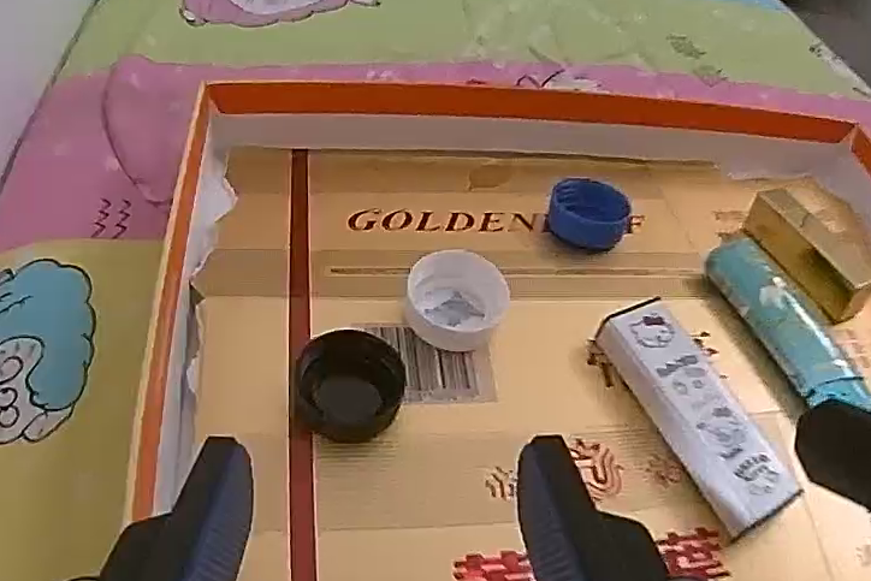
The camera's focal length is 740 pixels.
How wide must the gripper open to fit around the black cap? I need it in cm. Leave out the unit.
3
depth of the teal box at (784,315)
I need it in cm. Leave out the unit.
23
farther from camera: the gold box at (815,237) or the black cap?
gold box
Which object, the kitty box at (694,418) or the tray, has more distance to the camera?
tray
